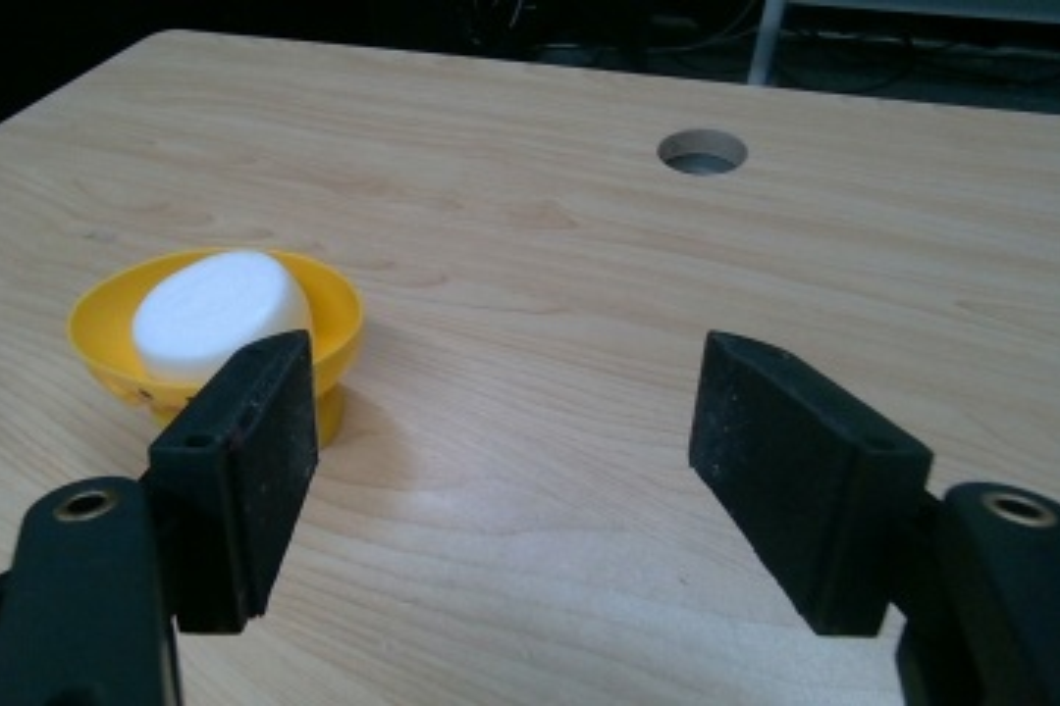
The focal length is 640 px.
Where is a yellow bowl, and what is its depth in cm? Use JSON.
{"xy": [101, 319], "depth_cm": 26.7}
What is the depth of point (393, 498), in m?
0.248
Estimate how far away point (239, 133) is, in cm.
46.5
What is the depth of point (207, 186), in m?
0.421
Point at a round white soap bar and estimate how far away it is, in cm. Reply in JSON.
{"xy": [231, 301], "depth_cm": 24.1}
